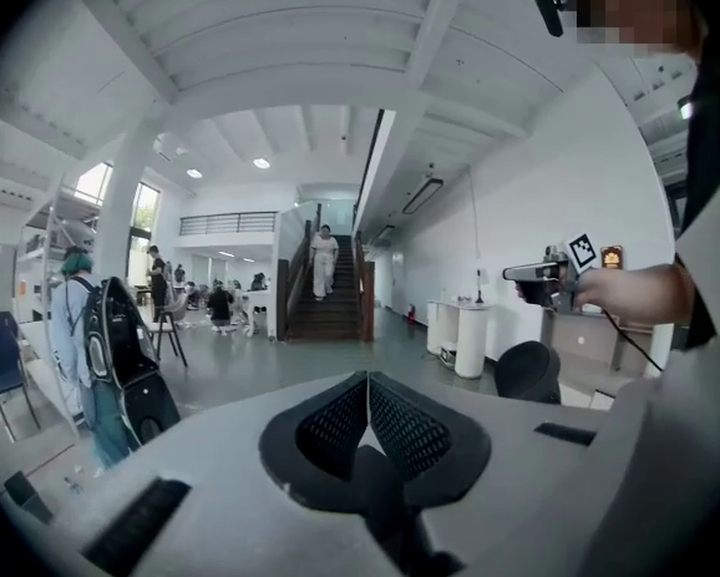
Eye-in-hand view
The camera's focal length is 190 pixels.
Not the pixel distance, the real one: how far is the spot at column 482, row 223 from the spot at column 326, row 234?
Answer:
About 2.73 m
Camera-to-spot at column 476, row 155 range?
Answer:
About 1.86 m
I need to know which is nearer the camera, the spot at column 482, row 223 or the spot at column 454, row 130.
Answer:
The spot at column 454, row 130
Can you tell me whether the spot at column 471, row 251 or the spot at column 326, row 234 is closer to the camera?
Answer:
The spot at column 471, row 251
